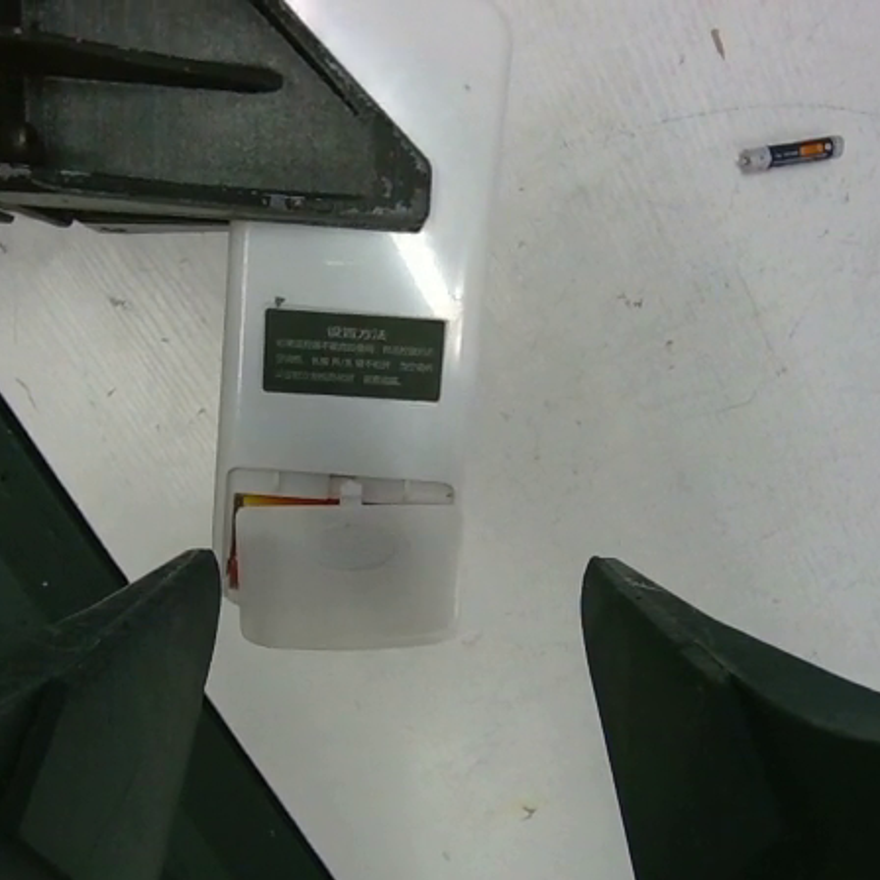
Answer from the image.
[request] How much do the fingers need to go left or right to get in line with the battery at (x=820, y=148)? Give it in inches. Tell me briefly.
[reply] For the battery at (x=820, y=148): 7.1 inches right.
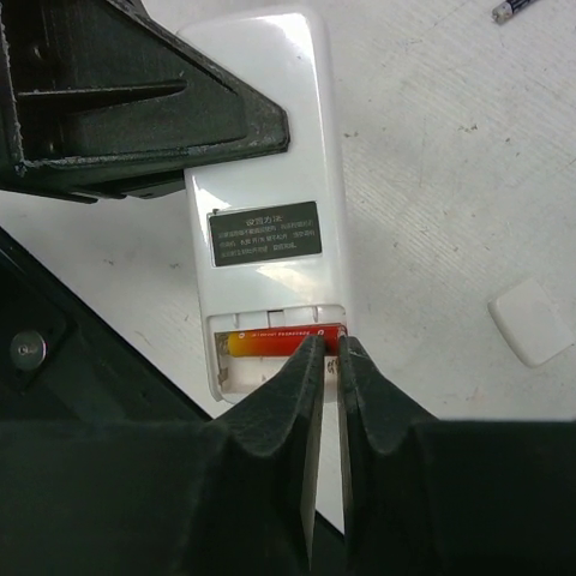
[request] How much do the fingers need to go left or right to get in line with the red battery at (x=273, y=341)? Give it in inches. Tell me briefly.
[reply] For the red battery at (x=273, y=341): 0.7 inches left.
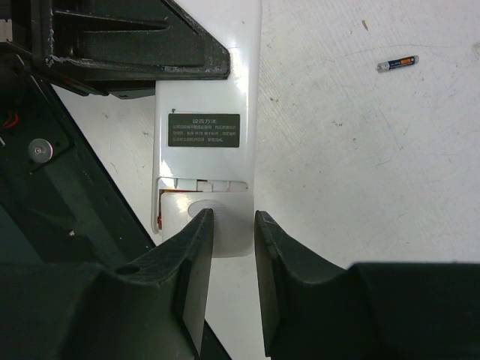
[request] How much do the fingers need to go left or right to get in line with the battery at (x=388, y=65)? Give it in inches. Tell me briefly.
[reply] For the battery at (x=388, y=65): 6.7 inches right.
